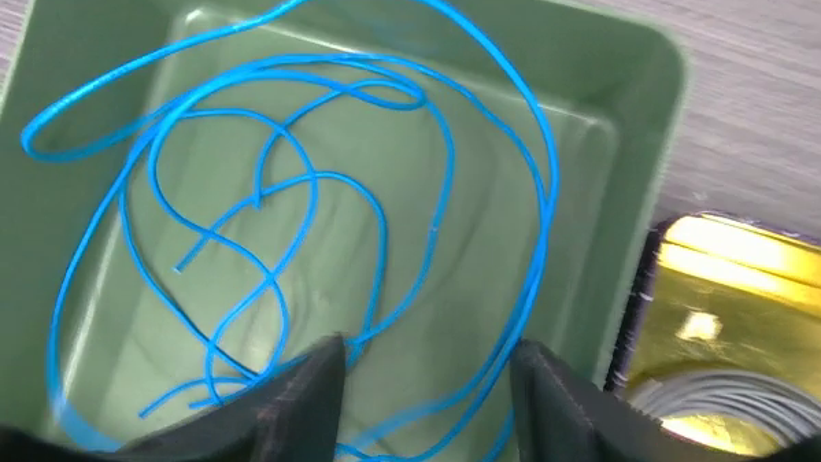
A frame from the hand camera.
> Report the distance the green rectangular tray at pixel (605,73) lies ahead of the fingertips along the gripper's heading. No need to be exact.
8 centimetres
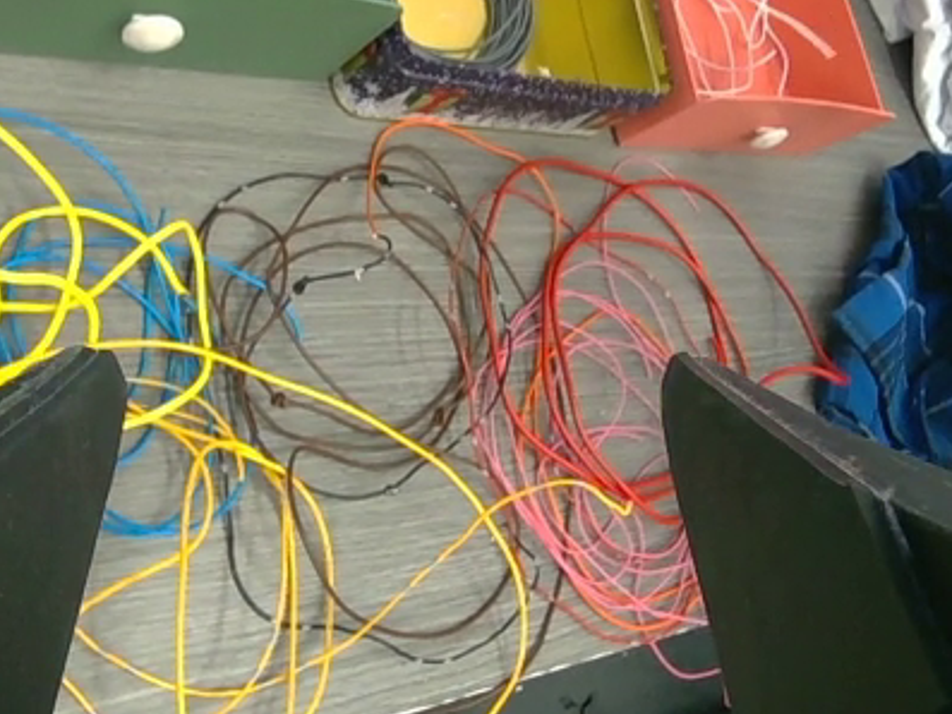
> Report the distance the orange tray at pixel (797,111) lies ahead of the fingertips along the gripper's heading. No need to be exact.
31 centimetres
